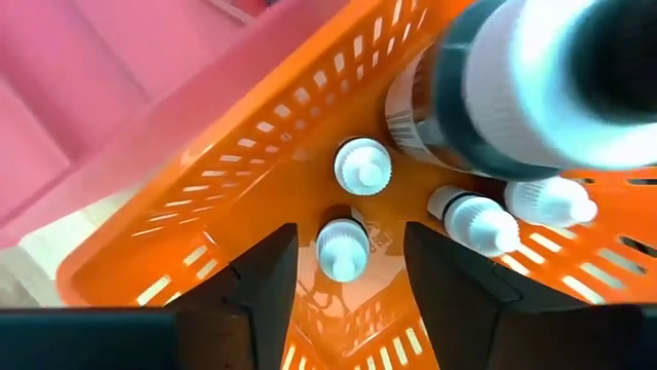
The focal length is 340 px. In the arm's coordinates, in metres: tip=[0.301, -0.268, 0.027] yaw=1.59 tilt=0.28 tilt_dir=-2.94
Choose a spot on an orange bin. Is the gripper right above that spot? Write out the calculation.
Orange bin: pixel (258, 175)
Spot straight below the gripper: (359, 240)
Offset right in the image ≈ -0.041 m
Offset up in the image ≈ 0.020 m
Image right, in the arm's axes = (cos(yaw), sin(yaw)) = (cos(1.59), sin(1.59)) = (-0.019, 1.000)
Image up, in the arm's axes = (-sin(yaw), cos(yaw)) = (-1.000, -0.019)
Move = offset right · image right + offset up · image up = -0.041 · (-0.019, 1.000) + 0.020 · (-1.000, -0.019) = (-0.019, -0.041) m
Goal = tip + move = (0.301, -0.268) + (-0.019, -0.041) = (0.282, -0.309) m
Length of the move = √((-0.019)² + (-0.041)²) = 0.045 m
Lined up (within 0.02 m)? 0.045 ≥ 0.02, so no
